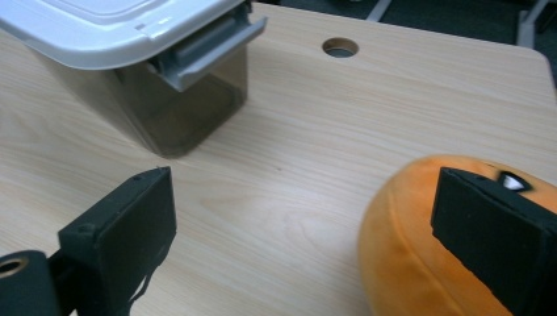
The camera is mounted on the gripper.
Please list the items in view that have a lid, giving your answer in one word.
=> Container
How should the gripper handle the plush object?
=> It should grasp the plush object gently, since its soft body may deform under pressure.
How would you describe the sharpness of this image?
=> The image is somewhat soft, with fine details appearing slightly blurred.
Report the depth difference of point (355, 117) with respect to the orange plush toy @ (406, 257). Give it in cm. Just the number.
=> 17.6
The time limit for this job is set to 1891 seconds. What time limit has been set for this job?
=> 1891 seconds
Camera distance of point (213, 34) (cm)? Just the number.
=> 20.4
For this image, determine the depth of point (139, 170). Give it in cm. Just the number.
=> 27.3
